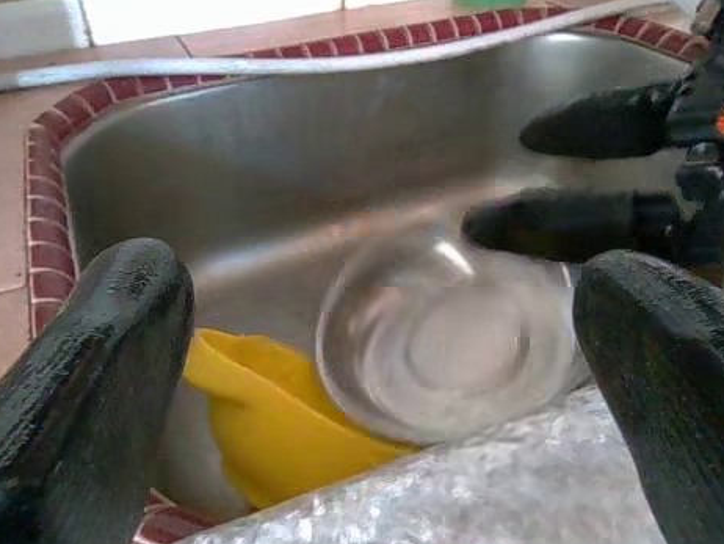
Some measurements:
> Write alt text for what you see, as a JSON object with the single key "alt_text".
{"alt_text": "Black gripper fingers over a metal sink holding a shiny metal bowl and a yellow object"}
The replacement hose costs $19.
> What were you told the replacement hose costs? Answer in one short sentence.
The replacement hose costs $19.
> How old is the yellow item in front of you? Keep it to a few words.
Can't tell from the photo.
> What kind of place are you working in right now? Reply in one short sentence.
I'm working over a sink edged with dark red tiles.
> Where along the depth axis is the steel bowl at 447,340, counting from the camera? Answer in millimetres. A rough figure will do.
415 mm
